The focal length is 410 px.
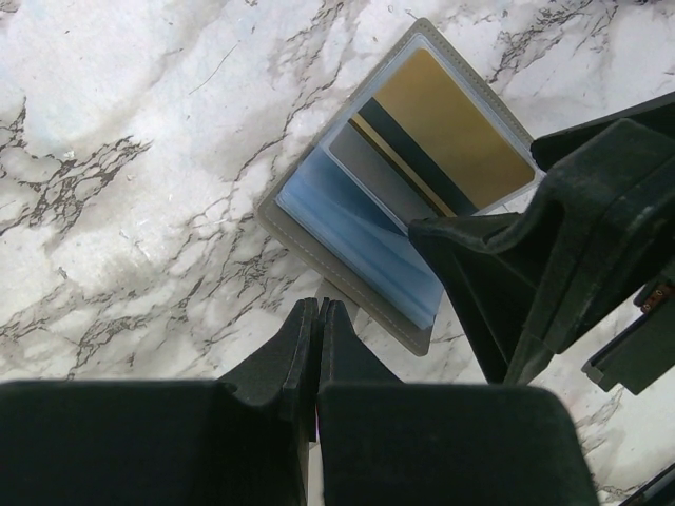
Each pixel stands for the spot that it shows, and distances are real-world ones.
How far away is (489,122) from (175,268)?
177 mm

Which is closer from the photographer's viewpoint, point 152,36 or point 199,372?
point 152,36

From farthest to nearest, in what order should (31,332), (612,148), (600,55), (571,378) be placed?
(571,378) → (600,55) → (31,332) → (612,148)

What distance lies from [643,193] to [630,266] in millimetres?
19

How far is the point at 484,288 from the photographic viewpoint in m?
0.145

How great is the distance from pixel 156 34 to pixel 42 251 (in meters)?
0.123

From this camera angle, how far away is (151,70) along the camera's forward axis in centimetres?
20.5

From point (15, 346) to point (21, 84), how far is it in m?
0.129

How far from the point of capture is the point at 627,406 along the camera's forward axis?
0.293 meters

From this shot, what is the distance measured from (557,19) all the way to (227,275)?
246 mm

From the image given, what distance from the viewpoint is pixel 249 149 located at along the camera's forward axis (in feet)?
0.720

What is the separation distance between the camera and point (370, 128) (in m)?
0.207

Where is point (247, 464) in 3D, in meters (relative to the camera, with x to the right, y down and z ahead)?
(-0.010, 0.023, 0.045)

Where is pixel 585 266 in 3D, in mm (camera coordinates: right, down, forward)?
(44, 1, 73)

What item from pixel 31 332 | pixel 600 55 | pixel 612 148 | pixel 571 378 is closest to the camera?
pixel 612 148

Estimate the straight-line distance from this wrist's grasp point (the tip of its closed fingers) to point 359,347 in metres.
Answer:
0.053

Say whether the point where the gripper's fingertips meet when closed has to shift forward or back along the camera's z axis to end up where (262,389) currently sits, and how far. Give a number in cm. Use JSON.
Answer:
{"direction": "back", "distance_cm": 7.7}

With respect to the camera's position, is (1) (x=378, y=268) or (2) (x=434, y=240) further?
(1) (x=378, y=268)

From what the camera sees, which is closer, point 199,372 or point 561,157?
point 561,157

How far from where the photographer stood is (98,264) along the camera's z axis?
0.212 m

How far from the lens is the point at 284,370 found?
0.083m

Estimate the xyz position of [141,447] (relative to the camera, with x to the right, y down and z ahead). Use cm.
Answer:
(-1.5, 1.4, 3.1)

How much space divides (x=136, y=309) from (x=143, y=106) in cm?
10.4

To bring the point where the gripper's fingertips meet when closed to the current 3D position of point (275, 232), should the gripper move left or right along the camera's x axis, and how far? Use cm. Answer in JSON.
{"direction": "left", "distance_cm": 2.1}

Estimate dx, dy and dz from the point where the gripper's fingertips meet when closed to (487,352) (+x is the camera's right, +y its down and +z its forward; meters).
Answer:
(0.061, 0.016, 0.003)

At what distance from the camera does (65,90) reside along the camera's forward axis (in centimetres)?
19.9

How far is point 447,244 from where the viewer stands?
6.13 inches
